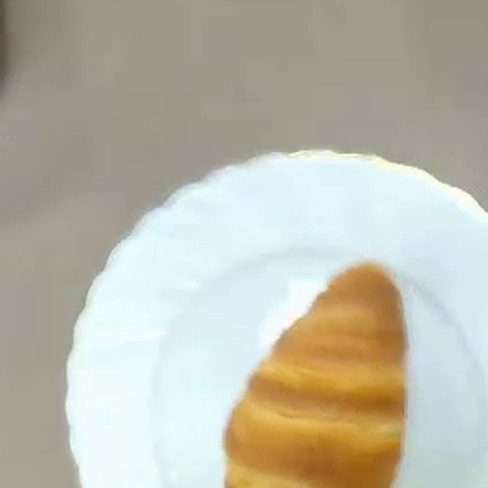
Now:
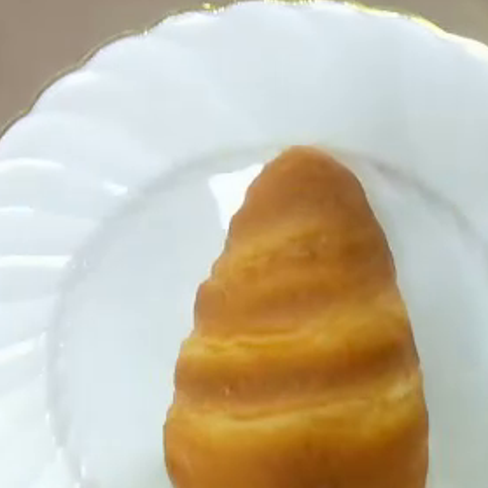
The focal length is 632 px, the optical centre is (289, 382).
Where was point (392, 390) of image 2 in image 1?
[383, 426]
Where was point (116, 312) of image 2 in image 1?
[220, 328]
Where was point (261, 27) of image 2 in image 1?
[367, 175]
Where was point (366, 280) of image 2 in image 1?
[386, 355]
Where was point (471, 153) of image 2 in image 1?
[476, 292]
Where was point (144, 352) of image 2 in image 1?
[230, 360]
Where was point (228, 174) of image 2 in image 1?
[319, 262]
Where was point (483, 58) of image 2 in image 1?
out of view
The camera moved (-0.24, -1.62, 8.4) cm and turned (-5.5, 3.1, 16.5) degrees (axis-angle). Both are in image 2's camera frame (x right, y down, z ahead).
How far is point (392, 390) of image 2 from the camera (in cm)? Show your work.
Same point in image 1: (383, 426)
Lens distortion: small
With the camera's turn undone = (383, 426) rotated by (5.5, -3.1, -16.5) degrees = (349, 343)
Parallax in y = 343 - 390 = -47 px
Pixels from centre = 343 - 382 = -39 px
Depth = (focal length * move down - pixels from centre * move ahead) / parallax = (632 * (-1.62) - (-39) * 8.4) / (-47) = (-1023.84 - (-327.6)) / (-47) = -696.24 / (-47) = 14.8 cm
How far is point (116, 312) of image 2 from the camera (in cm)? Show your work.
Same point in image 1: (220, 328)
Lens distortion: too large to triangulate
Depth by eye ≈ 17.6 cm
